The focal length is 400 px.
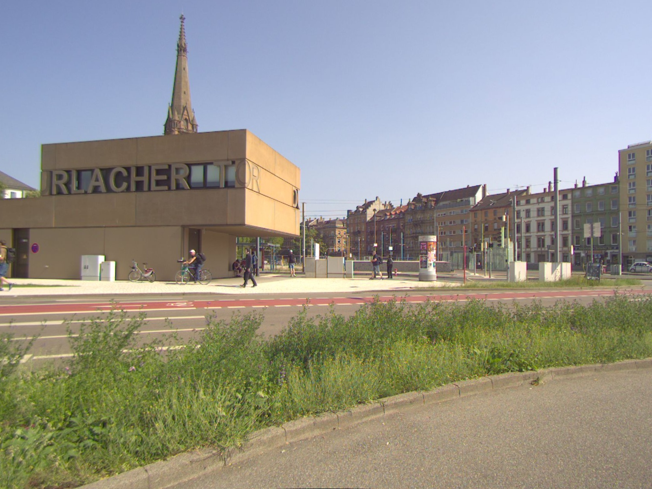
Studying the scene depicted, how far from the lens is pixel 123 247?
2175cm

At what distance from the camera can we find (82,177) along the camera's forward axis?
1012 inches

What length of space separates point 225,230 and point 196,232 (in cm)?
333

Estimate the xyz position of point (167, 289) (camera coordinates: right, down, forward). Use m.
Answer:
(-6.27, 1.69, 15.83)

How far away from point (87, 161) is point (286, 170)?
11.5 metres

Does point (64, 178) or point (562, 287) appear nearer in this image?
point (562, 287)

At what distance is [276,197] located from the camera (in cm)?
2486

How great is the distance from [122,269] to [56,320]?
14.2 metres

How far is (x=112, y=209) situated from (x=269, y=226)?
8.62m

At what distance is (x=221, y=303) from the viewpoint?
1167cm

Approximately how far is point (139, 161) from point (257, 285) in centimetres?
973

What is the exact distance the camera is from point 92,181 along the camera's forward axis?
22.3 meters

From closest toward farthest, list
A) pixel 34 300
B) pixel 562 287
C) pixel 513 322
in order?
pixel 513 322
pixel 34 300
pixel 562 287

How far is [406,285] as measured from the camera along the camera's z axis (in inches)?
772

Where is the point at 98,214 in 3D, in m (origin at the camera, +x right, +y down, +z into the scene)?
(-12.55, -1.61, 22.21)

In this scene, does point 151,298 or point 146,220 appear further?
point 146,220

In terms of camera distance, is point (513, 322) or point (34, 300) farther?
point (34, 300)

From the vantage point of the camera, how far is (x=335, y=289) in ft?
57.7

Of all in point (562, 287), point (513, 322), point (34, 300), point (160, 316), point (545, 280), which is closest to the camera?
point (513, 322)

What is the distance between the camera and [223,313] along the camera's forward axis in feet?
32.3

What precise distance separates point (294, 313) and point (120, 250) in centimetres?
1544

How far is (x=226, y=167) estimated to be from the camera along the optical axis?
20.7 metres

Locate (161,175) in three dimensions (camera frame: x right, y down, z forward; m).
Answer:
(-8.72, -3.51, 21.35)
